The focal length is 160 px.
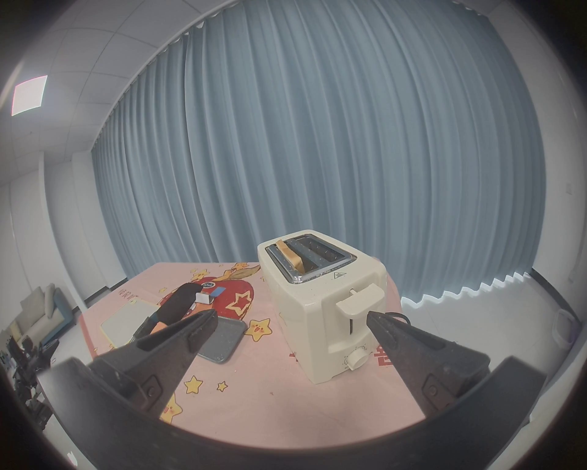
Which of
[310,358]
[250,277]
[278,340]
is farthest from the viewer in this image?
[250,277]

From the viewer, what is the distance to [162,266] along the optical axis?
724 millimetres

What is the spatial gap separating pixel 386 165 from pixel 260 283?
910 mm

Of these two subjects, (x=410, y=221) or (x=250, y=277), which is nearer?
(x=250, y=277)

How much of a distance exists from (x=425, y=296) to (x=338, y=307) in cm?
142.0

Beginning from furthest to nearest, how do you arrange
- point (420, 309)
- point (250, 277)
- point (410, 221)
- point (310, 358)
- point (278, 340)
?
point (420, 309) → point (410, 221) → point (250, 277) → point (278, 340) → point (310, 358)

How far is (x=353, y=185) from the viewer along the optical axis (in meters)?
0.905

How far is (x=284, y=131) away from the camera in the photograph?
85.6 centimetres

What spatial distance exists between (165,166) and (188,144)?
1.151 ft

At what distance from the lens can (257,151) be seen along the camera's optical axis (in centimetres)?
94.4

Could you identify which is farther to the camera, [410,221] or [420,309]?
[420,309]

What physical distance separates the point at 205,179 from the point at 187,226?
0.475 meters

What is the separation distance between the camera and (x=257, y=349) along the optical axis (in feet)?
0.821

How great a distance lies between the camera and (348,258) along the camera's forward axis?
0.205m

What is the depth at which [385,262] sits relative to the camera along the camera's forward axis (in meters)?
1.006

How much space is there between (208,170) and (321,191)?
0.847 meters

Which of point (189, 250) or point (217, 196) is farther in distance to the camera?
point (189, 250)

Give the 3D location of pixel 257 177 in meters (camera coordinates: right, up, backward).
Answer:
(-0.235, 0.376, -1.001)

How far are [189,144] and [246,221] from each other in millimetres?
796

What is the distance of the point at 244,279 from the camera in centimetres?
49.8

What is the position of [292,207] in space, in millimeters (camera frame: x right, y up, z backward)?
(-7, 174, -1012)

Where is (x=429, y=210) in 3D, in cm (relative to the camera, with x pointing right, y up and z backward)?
(86.2, 15.3, -81.2)

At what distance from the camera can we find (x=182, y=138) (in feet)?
3.215
